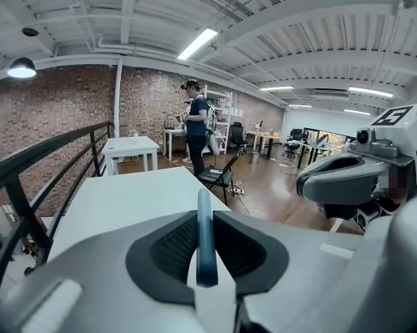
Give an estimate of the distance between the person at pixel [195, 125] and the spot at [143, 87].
215 centimeters.
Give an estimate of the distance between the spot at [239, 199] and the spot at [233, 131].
307 centimeters.
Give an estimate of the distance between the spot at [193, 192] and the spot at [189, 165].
233 centimeters.
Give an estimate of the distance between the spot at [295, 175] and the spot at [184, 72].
410 centimeters.
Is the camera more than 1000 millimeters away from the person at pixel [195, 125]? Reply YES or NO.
YES.
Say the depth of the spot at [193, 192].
55 centimeters.
